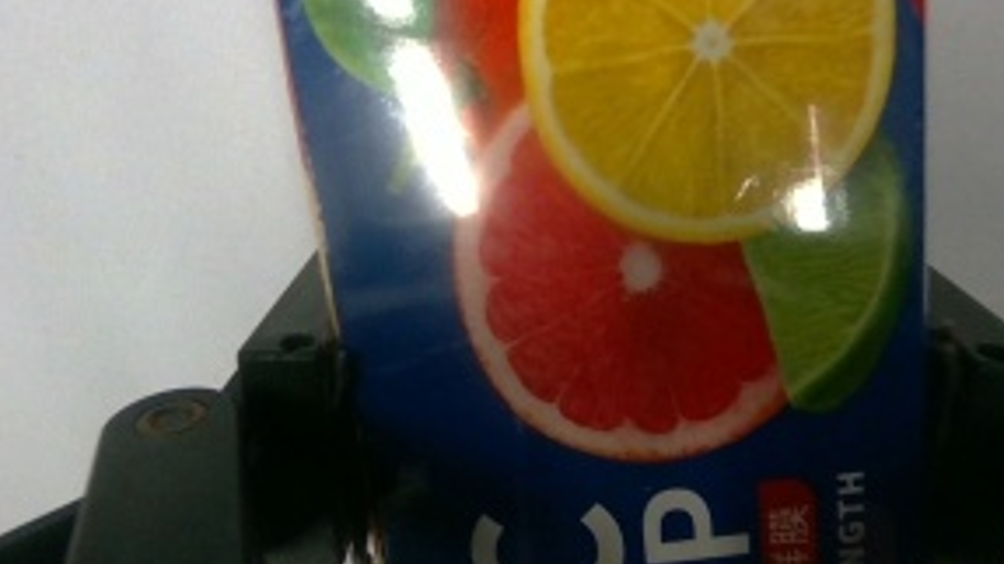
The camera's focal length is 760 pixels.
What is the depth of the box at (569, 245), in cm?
5.7
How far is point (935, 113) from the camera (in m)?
0.113
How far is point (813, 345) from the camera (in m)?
0.058
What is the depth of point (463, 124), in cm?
5.4
